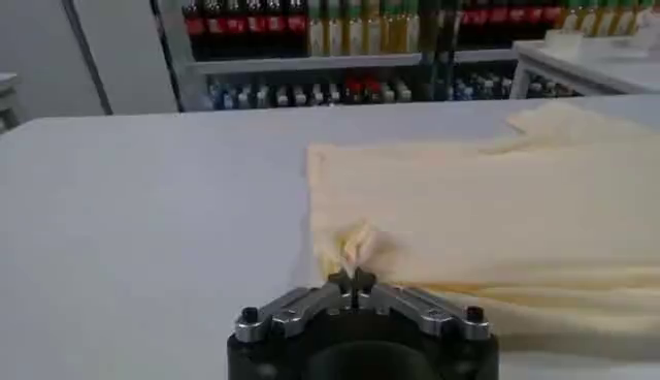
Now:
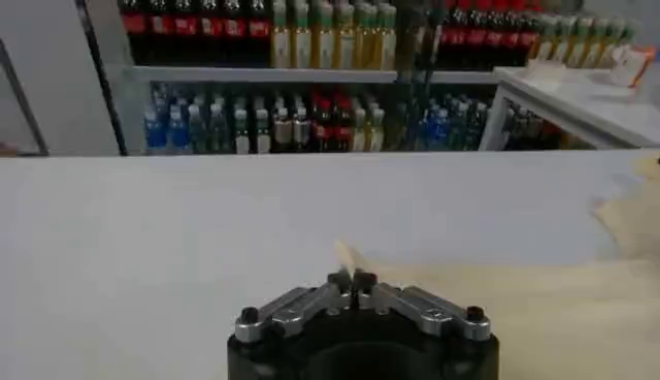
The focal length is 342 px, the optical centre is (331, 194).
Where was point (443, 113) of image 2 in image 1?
[469, 90]
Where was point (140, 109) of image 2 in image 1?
[200, 100]
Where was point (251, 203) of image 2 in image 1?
[289, 135]
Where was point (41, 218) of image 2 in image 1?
[154, 144]
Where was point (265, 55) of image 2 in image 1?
[302, 47]
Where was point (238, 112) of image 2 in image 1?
[280, 98]
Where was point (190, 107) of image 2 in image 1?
[239, 96]
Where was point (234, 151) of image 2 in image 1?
hidden
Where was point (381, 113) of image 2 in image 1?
[408, 93]
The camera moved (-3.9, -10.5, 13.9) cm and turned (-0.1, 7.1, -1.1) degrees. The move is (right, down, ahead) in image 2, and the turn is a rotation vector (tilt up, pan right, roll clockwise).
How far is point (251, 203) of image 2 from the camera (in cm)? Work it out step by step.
Match in image 1: (289, 135)
Lens distortion: small
Without the rotation = (289, 135) rotated by (0.1, -7.1, 1.1) degrees = (246, 132)
Parallax in y = 132 - 203 = -71 px
Pixels from centre = 132 - 194 = -62 px
Depth = (focal length × move down - pixels from centre × move ahead) / parallax = (342 × (-10.5) - (-62) × 13.9) / (-71) = (-3591 - (-861.8)) / (-71) = -2729.2 / (-71) = 38.4 cm
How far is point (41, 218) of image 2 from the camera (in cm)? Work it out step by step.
Match in image 1: (154, 144)
Lens distortion: small
Without the rotation = (154, 144) rotated by (0.1, -7.1, 1.1) degrees = (97, 135)
Parallax in y = 135 - 218 = -83 px
Pixels from centre = 135 - 194 = -59 px
Depth = (focal length × move down - pixels from centre × move ahead) / parallax = (342 × (-10.5) - (-59) × 13.9) / (-83) = (-3591 - (-820.1)) / (-83) = -2770.9 / (-83) = 33.4 cm
